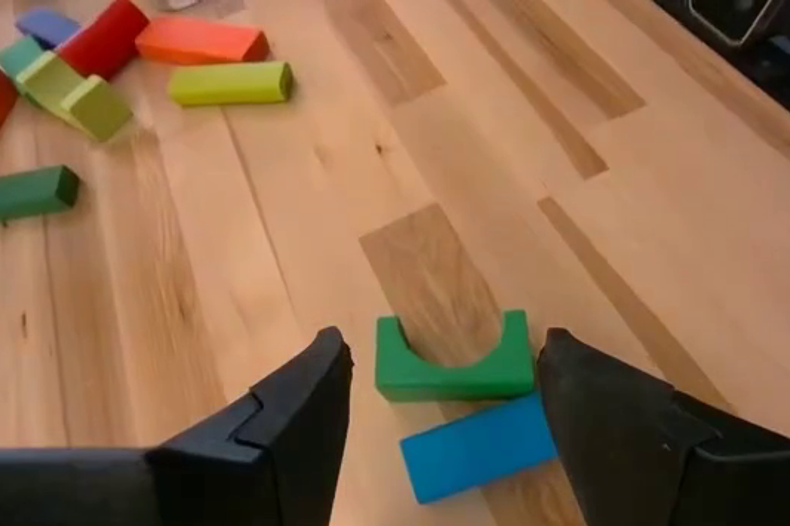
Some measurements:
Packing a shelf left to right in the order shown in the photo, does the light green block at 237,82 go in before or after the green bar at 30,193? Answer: After
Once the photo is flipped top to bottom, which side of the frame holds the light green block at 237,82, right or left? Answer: Left
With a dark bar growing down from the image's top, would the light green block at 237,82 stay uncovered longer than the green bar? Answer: No
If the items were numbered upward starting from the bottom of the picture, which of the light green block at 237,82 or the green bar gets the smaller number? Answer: The green bar
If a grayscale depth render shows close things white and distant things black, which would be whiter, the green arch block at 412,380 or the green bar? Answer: The green arch block
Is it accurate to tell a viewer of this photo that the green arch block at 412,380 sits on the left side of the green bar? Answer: No
